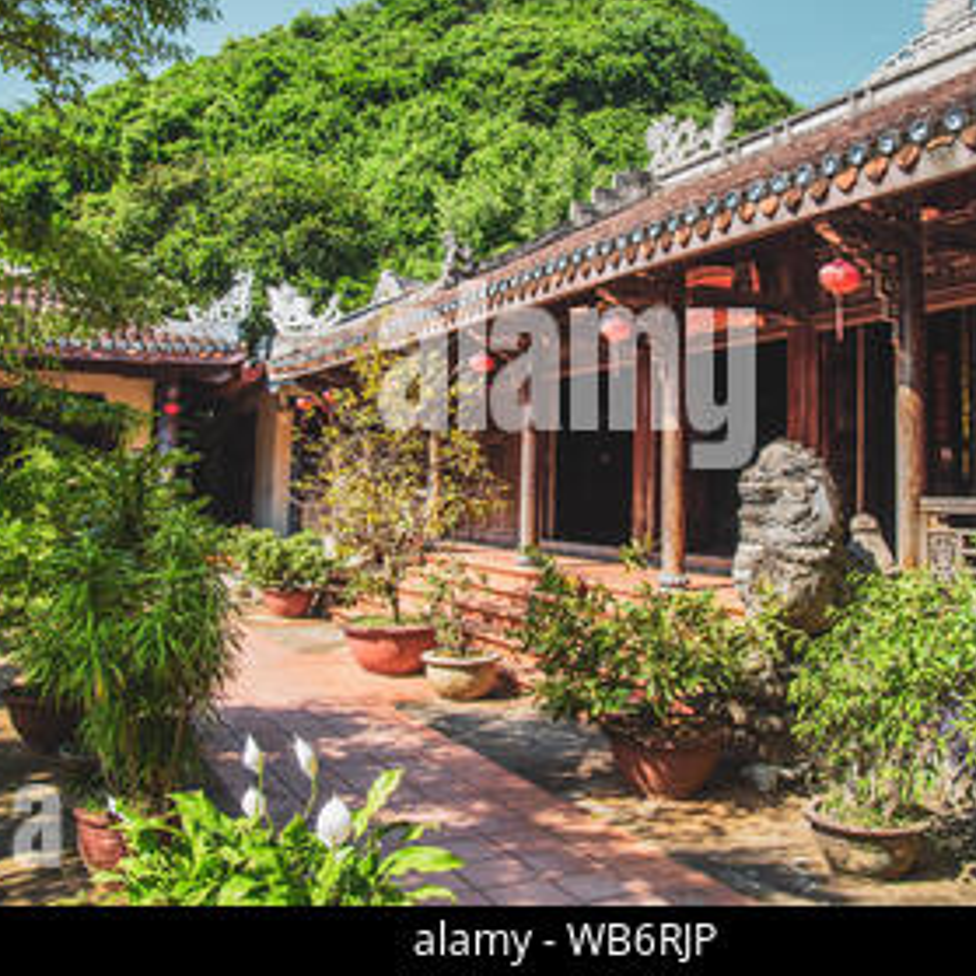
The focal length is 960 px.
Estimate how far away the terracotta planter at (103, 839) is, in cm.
348.6
